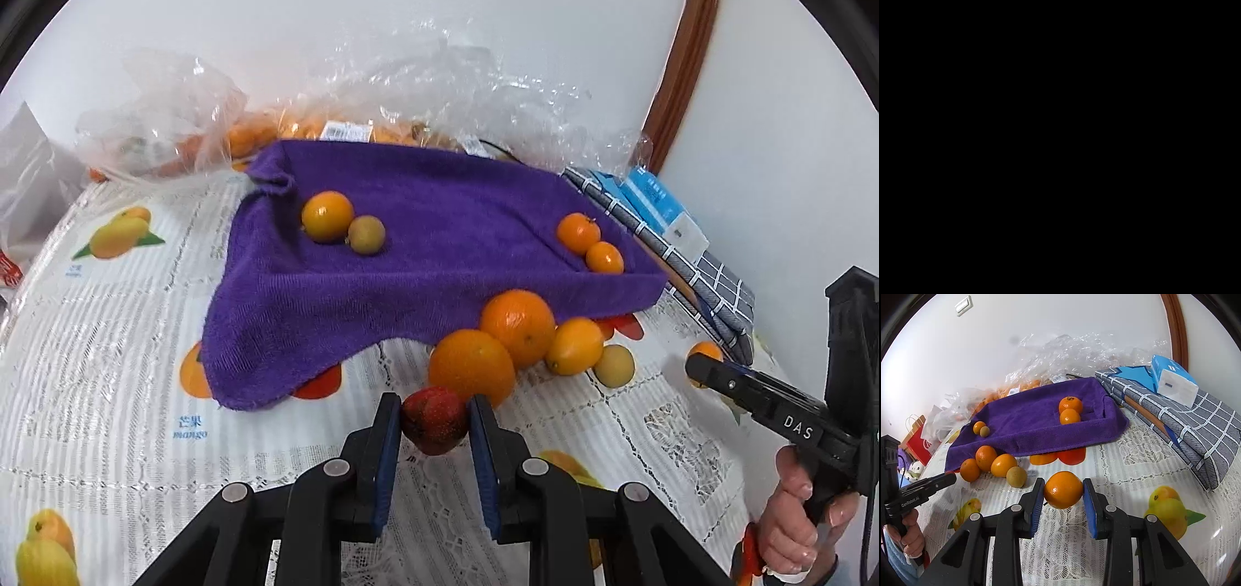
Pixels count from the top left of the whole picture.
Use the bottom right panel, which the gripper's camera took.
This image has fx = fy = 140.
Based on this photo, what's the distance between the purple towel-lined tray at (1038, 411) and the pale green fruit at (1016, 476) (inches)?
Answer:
7.3 inches
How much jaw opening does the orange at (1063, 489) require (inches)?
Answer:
1.2 inches
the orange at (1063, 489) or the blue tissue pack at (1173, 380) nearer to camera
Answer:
The orange
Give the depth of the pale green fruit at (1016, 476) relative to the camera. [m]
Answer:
0.159 meters
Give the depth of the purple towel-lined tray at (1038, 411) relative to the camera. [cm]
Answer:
30.3 centimeters
